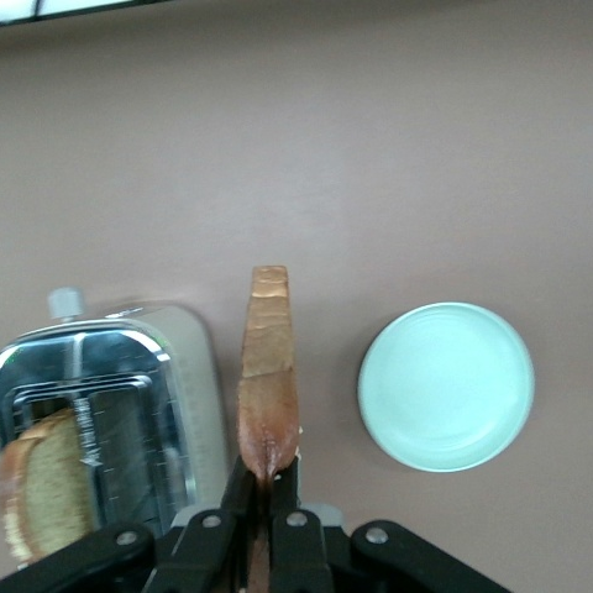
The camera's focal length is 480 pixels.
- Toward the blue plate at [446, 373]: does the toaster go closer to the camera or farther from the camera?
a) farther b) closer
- a
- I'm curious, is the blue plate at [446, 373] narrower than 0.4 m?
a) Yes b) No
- a
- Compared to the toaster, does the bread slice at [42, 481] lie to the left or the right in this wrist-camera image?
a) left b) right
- a
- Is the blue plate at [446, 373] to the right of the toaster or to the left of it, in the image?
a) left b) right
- b
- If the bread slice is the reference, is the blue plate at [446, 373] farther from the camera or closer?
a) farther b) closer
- a
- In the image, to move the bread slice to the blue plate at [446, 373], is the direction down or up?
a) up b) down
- a
